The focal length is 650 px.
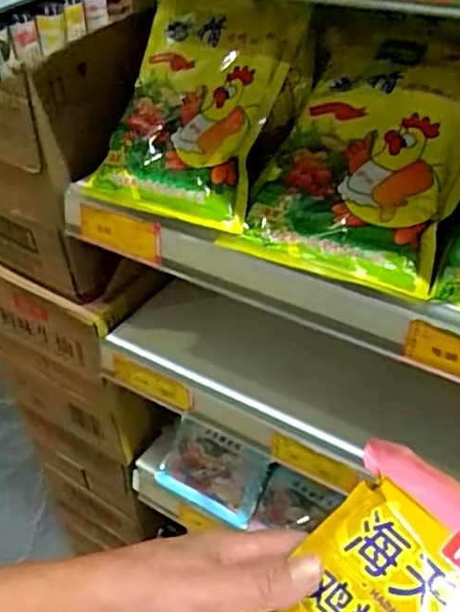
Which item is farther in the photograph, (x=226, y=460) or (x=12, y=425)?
(x=12, y=425)

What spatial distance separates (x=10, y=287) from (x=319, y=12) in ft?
1.653

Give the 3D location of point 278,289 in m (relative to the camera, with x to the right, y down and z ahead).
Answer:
(0.040, -0.013, 0.532)

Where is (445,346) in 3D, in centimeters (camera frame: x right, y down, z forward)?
(15.4, 2.9, 46.6)

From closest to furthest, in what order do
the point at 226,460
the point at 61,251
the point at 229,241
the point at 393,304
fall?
the point at 393,304 < the point at 229,241 < the point at 61,251 < the point at 226,460

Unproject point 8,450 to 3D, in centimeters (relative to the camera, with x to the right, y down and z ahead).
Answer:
(-60.7, 39.7, 177.4)

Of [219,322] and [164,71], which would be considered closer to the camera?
[164,71]

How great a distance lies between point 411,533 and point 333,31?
0.409 meters

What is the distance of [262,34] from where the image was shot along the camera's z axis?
549 millimetres

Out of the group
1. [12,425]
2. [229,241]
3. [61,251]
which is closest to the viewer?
[229,241]

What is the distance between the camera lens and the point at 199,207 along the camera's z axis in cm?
55.3

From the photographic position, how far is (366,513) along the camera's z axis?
1.170 feet

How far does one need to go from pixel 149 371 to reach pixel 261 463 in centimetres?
21.4

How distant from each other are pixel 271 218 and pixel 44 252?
314 millimetres

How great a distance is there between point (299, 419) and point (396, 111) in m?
0.302

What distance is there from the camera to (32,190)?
26.57 inches

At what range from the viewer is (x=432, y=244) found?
477 mm

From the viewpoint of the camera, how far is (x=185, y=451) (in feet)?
2.902

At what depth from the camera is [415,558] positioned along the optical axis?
1.105ft

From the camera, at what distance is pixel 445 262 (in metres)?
0.464

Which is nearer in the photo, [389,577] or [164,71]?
[389,577]

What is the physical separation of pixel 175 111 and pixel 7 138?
0.179 meters

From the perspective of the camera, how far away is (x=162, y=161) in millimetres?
571
